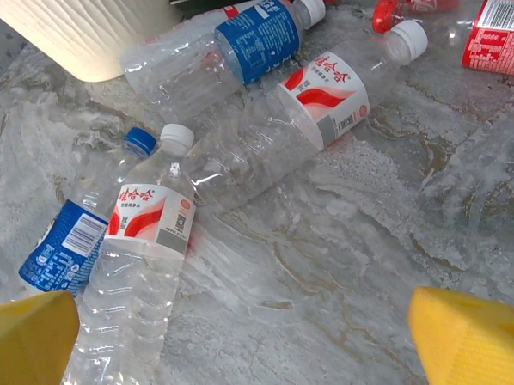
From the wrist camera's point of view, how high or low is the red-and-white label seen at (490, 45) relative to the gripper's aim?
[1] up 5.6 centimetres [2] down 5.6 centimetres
1
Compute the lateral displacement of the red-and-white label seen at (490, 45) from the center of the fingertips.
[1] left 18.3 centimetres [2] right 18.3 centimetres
2
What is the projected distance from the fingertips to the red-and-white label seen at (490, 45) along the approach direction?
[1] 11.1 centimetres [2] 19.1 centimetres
2
